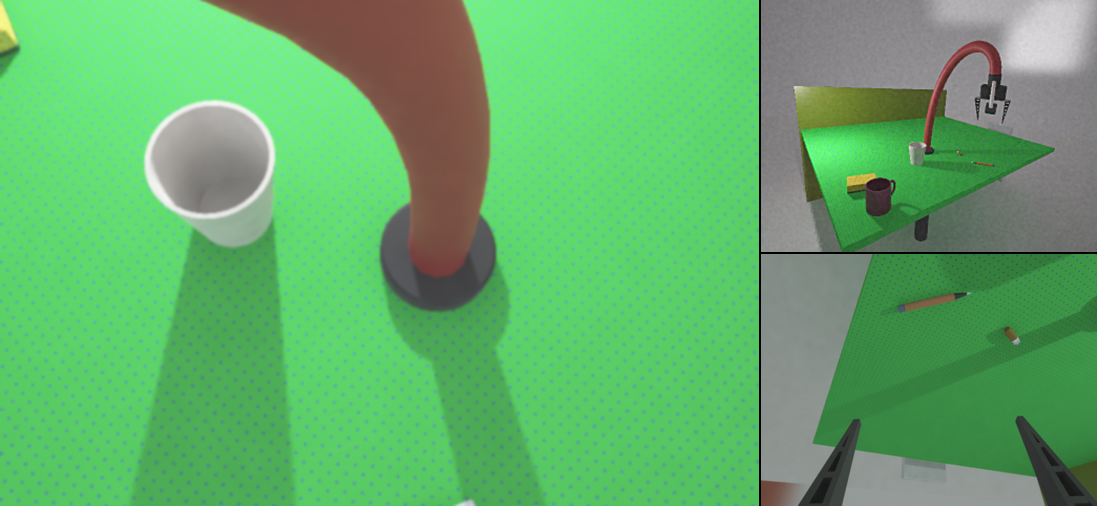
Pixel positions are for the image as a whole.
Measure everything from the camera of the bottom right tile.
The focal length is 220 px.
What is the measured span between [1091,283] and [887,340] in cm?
34.3

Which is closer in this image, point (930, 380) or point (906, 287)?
point (906, 287)

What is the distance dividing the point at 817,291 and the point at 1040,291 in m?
0.960

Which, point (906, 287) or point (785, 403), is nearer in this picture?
point (906, 287)

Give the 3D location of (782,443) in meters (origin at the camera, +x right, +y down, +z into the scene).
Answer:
(-1.518, 0.658, 2.312)

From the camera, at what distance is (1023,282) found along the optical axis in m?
0.335

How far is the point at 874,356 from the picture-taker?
17.91 inches

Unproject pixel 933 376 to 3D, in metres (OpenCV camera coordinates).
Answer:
(0.011, -0.007, 0.511)

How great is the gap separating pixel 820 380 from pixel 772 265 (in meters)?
0.755

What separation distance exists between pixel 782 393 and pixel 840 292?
3.302 ft

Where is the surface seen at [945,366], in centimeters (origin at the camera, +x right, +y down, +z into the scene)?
(3.6, -2.9, 48.4)

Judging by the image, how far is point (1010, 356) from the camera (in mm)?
463

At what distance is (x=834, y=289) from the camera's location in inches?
38.78

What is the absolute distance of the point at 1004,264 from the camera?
1.032ft

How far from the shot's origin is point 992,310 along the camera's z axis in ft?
1.229

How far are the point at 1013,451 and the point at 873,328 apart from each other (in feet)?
2.550

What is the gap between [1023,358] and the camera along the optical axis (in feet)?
1.539

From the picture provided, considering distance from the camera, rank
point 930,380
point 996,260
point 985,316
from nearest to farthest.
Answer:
point 996,260 → point 985,316 → point 930,380

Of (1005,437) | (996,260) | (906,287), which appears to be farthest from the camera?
(1005,437)

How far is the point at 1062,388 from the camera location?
55.9 centimetres

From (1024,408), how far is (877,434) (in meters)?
0.473

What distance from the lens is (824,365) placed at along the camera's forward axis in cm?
137.6

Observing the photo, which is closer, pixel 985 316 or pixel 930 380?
pixel 985 316
